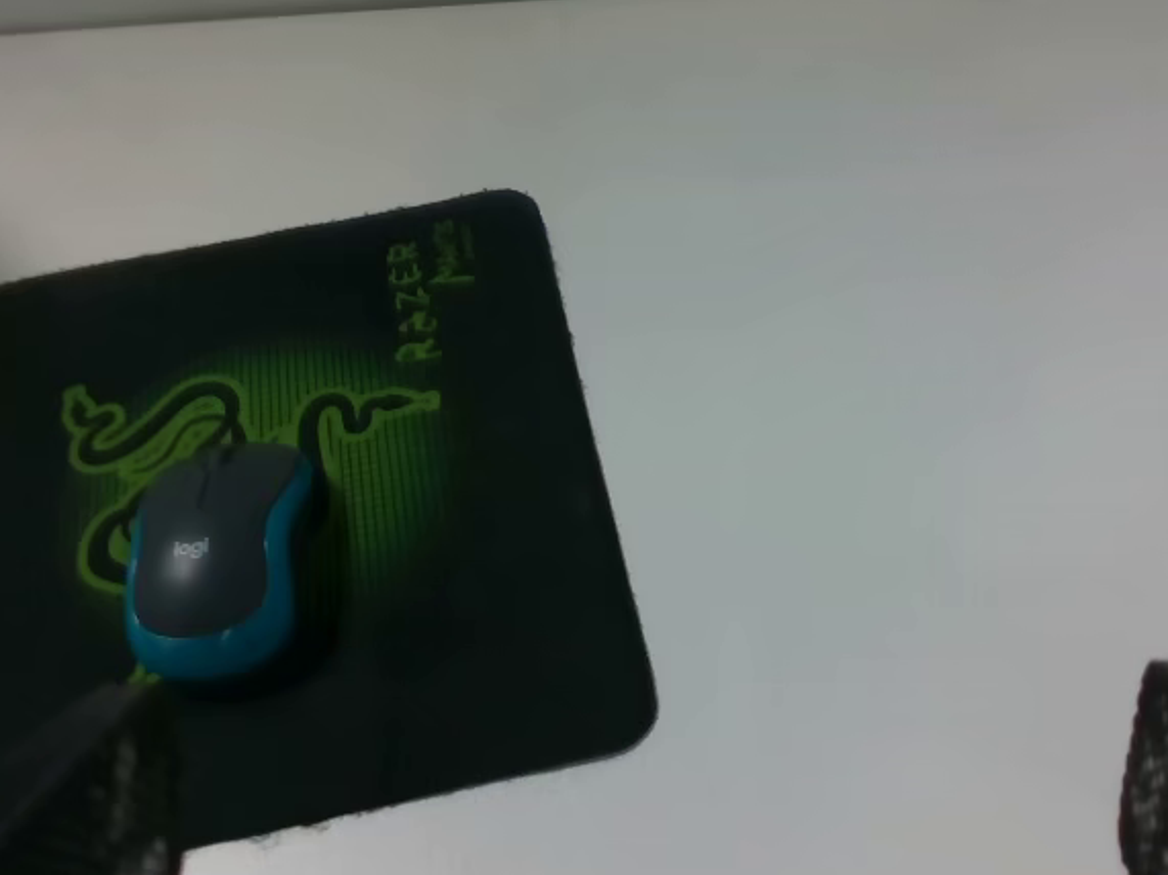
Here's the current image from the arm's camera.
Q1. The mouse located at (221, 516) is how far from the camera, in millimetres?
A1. 404 mm.

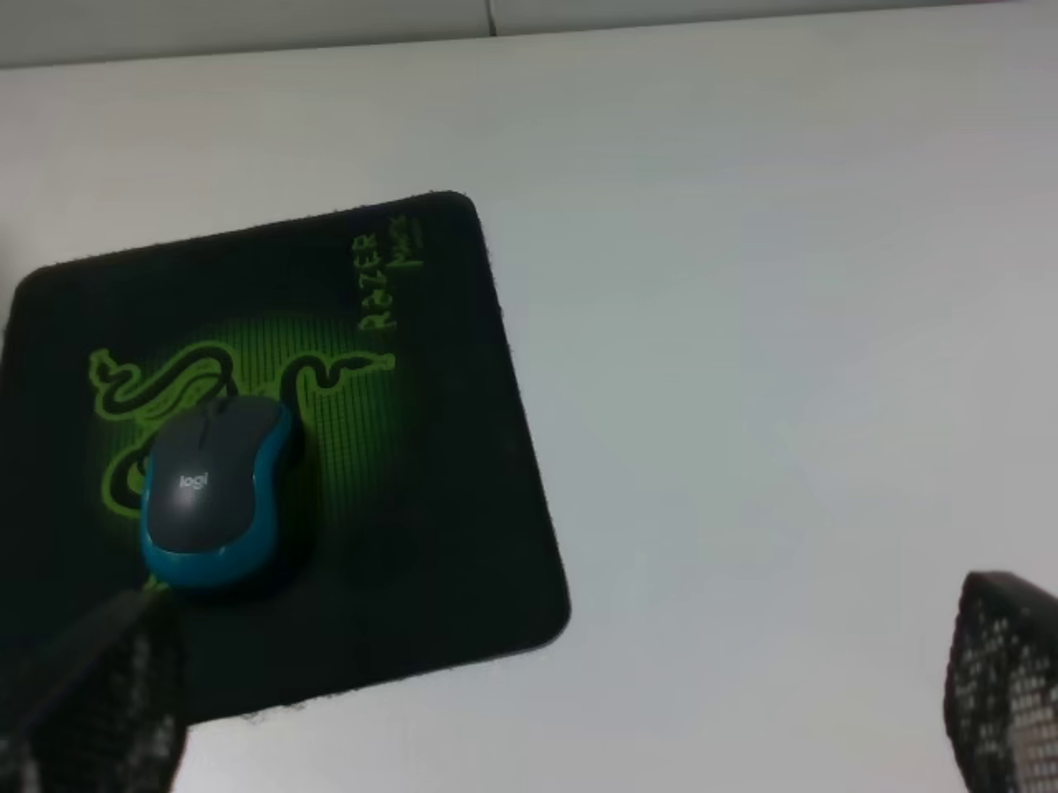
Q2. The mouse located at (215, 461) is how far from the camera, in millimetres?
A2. 402 mm.

